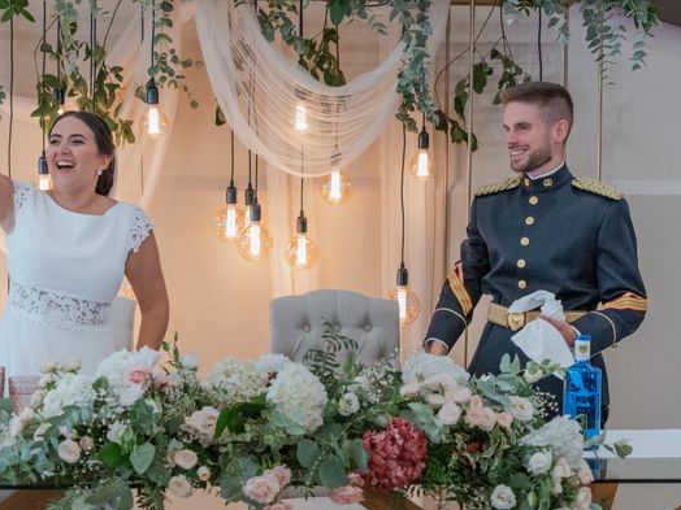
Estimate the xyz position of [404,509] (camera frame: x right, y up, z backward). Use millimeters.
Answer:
(114, -450, -2004)

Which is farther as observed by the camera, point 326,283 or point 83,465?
point 326,283

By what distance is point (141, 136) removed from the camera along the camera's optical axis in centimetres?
387

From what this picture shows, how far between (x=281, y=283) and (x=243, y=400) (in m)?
2.20

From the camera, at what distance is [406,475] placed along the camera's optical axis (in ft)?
6.12

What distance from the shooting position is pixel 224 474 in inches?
72.5

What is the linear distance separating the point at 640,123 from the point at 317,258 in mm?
1387

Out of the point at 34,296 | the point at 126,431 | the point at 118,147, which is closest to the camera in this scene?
the point at 126,431

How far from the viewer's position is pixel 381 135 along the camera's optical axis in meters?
4.25

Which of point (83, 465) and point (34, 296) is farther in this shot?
point (34, 296)

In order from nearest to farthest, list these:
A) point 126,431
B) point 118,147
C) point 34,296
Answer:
point 126,431, point 34,296, point 118,147

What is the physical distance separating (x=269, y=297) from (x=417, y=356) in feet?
7.62

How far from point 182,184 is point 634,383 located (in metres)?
1.91

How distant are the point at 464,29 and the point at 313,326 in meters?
1.54

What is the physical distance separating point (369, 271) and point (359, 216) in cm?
22

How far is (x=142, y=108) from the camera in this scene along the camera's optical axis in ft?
12.5

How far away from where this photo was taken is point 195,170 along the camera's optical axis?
432 cm

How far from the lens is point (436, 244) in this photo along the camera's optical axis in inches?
170

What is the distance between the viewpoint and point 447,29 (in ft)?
14.0

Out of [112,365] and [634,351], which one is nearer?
[112,365]

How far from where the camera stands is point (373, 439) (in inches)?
73.8

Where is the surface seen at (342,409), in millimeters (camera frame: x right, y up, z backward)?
(3, -257, -1882)

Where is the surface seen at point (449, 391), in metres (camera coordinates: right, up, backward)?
(0.19, -0.23, -1.95)
